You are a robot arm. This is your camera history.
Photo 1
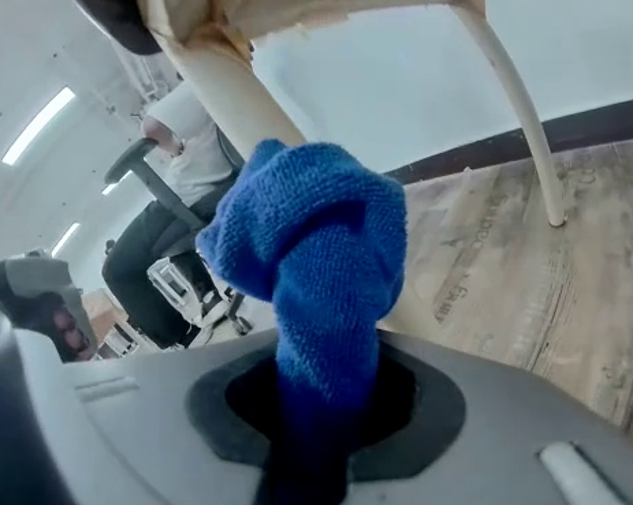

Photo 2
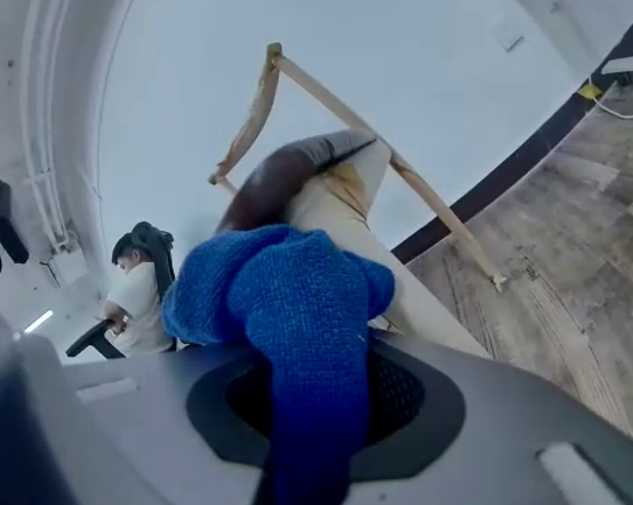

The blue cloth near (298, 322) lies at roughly 7 centimetres from the camera.
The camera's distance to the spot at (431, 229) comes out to 67 centimetres.
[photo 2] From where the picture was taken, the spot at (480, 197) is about 55 centimetres away.
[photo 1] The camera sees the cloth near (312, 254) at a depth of 7 centimetres.
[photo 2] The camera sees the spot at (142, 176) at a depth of 110 centimetres.
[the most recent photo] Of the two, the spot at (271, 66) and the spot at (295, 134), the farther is the spot at (295, 134).
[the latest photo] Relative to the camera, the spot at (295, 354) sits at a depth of 7 centimetres.
